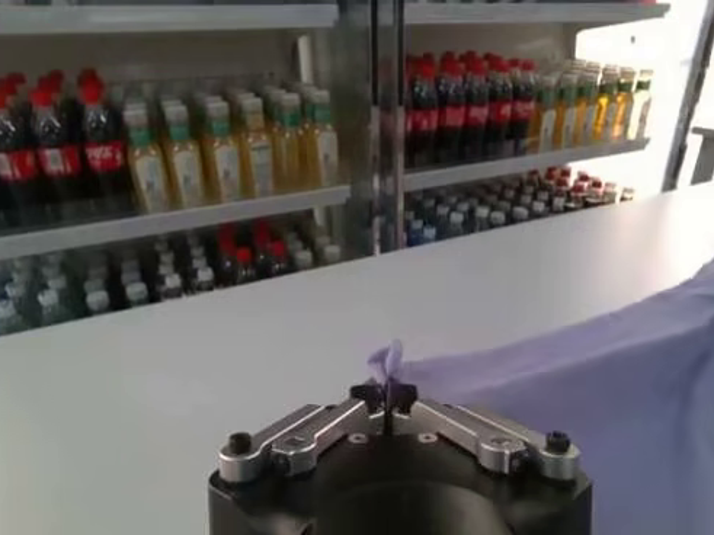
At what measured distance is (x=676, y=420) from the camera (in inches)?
11.68

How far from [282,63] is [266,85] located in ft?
0.746

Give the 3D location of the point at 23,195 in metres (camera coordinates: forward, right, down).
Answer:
(0.825, -0.579, -0.125)

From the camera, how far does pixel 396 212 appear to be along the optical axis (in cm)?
100.7

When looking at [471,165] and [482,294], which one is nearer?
[482,294]

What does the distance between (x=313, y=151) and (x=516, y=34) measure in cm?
93.8

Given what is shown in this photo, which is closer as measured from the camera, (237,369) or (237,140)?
(237,369)

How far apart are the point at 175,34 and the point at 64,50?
0.240 metres

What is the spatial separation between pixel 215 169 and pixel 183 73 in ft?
1.299

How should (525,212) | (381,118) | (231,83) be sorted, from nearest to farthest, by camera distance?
(381,118) → (231,83) → (525,212)

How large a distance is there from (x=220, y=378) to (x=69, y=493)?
0.120 meters

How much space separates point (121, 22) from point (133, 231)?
14.00 inches

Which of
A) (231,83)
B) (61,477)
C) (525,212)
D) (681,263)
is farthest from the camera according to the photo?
(525,212)

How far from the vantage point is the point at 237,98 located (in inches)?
38.14

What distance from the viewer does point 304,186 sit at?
104.2 centimetres

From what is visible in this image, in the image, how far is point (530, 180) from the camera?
1.505m

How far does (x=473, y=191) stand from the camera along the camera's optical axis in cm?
146.6

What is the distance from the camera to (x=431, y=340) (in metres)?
0.404

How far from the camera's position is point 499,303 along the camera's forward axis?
1.506ft

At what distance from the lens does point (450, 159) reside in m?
1.177

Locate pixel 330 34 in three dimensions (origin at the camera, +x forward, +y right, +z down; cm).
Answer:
(102.5, -5.6, -49.6)

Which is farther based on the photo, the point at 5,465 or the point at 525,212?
the point at 525,212

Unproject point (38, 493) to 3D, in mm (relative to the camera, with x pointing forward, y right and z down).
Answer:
(274, -186, 132)
